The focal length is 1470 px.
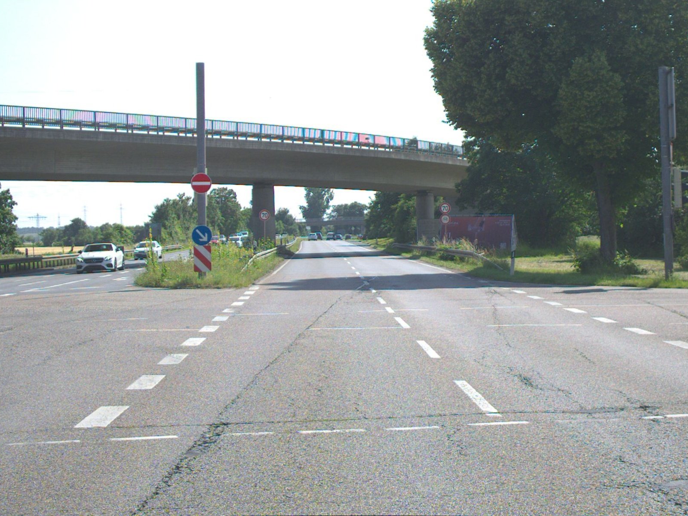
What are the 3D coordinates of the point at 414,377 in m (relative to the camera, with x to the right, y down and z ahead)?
(0.75, 1.26, 15.72)

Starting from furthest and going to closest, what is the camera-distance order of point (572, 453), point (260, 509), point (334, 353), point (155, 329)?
point (155, 329) → point (334, 353) → point (572, 453) → point (260, 509)

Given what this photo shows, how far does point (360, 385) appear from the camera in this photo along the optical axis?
48.5 ft

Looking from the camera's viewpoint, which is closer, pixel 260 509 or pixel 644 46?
pixel 260 509

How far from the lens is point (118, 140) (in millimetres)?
75505

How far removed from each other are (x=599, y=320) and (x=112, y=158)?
5698 centimetres

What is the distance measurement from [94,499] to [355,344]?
39.9 feet

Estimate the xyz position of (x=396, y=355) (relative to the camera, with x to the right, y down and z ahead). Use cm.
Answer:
(66, 122, 1859)

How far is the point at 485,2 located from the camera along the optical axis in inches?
2037

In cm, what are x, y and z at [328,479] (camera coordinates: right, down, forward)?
(-10, 137, 917)

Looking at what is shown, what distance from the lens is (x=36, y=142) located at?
2891 inches

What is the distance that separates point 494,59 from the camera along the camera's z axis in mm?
52318

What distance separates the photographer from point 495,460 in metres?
9.99

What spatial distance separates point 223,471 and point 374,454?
49.1 inches

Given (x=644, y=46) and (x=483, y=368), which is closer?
(x=483, y=368)

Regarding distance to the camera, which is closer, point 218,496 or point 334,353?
point 218,496

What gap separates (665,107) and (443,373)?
35655mm

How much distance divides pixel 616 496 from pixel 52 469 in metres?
3.58

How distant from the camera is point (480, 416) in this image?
1217cm

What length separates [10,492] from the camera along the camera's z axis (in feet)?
28.5

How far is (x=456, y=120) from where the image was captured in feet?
184

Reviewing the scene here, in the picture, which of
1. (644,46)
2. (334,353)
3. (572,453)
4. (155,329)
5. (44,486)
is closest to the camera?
(44,486)

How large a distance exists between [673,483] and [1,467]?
4326 mm
